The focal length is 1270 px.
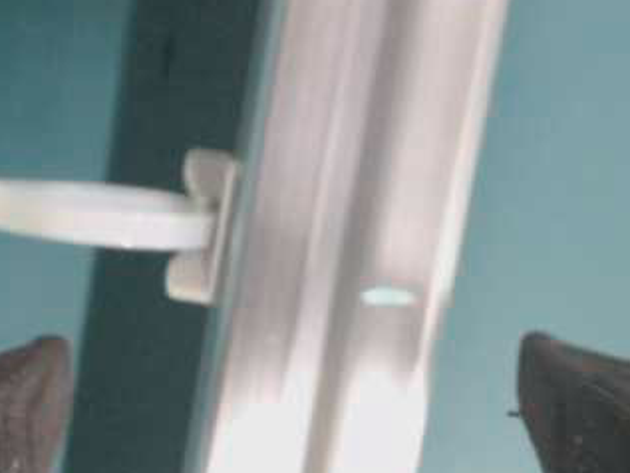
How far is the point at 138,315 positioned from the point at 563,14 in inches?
3.57

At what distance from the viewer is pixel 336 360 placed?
0.16m

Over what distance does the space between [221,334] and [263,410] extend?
1.1 centimetres

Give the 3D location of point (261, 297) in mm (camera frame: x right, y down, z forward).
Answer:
(-7, 8, 161)

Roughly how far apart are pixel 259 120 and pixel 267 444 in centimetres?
4.2

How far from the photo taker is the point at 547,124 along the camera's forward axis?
0.23 m

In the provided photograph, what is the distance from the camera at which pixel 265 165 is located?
15.9 centimetres

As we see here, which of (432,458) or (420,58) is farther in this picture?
(432,458)

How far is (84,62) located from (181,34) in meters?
0.02

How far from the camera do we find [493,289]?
0.23 meters

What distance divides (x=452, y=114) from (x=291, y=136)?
0.81 inches

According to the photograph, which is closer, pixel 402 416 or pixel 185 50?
pixel 402 416

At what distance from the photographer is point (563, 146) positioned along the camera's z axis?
0.740 feet

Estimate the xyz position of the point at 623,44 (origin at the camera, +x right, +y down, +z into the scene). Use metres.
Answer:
(0.054, -0.034, 0.224)

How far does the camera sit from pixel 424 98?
0.526 feet

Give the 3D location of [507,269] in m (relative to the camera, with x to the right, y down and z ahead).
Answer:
(0.035, 0.006, 0.227)

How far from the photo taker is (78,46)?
8.47 inches

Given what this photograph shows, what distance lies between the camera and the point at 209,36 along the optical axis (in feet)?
0.70

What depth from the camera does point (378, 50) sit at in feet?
0.52

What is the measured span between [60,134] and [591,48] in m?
0.09

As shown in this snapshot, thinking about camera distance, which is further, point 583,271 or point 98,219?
point 583,271
